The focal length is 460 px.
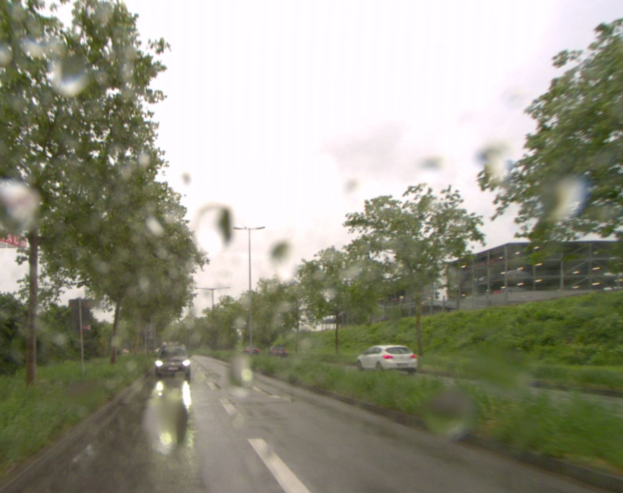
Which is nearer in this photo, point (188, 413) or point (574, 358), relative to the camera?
point (188, 413)

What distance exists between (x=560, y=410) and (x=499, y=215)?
434 inches

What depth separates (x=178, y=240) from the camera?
25.8 m

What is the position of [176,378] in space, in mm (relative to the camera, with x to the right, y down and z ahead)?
(-6411, 6171, 20972)

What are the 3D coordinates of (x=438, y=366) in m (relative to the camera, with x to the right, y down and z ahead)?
(6.05, 6.05, 25.01)

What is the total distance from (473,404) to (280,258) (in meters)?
53.4

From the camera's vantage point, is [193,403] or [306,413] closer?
[306,413]

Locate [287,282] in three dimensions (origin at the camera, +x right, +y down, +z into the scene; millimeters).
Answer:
(-3287, 4421, 59421)

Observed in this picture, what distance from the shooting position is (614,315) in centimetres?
3868

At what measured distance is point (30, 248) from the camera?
1068cm

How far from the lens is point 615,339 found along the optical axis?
35.5 metres

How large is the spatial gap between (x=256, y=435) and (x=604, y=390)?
12.2 metres

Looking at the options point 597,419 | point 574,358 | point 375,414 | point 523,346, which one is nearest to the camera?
point 597,419

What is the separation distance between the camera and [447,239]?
3036 cm

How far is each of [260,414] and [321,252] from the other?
1443 inches

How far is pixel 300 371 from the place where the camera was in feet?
62.5

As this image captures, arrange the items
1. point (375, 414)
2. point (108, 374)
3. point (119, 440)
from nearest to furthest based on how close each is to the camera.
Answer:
point (119, 440), point (375, 414), point (108, 374)

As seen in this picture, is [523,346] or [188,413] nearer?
[188,413]

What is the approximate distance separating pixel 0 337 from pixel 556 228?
25163 millimetres

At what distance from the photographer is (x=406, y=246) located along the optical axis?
28677 mm

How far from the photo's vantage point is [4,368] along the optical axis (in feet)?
67.1

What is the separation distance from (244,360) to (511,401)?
2468 cm

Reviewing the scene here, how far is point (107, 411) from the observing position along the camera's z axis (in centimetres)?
986
